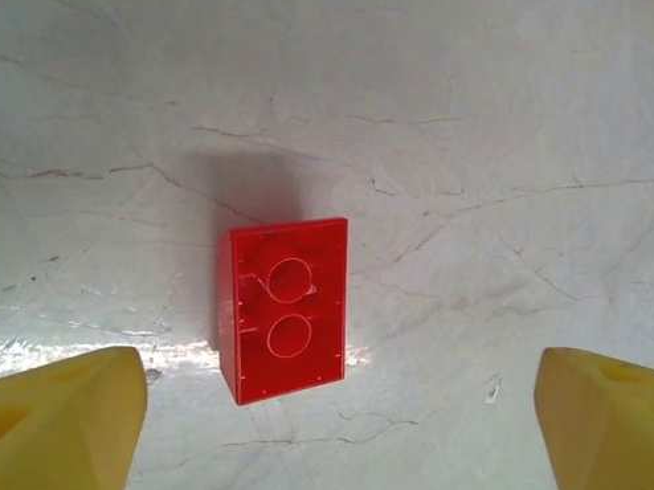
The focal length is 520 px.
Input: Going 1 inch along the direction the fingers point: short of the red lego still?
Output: Yep.
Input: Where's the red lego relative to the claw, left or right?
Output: It's left for the red lego.
